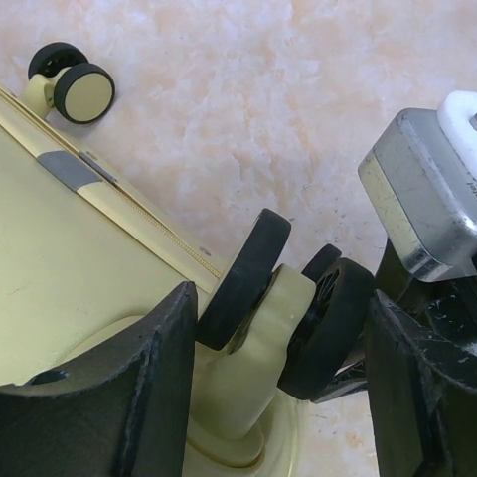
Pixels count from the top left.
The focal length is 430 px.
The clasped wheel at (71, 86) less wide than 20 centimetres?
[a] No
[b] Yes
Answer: b
